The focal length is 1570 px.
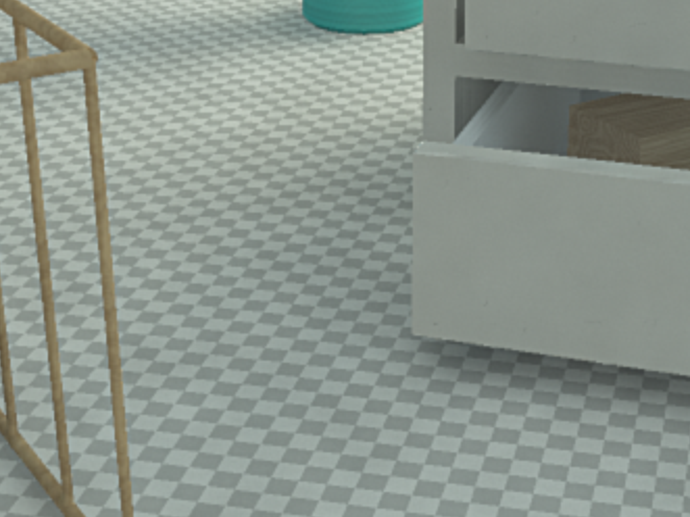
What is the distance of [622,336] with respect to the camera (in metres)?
0.576

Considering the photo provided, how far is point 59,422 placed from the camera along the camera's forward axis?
1.666 ft

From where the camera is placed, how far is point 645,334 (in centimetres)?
57.2

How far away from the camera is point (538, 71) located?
0.632 meters

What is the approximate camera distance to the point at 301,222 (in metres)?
0.744

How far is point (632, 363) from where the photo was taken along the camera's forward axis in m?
0.579
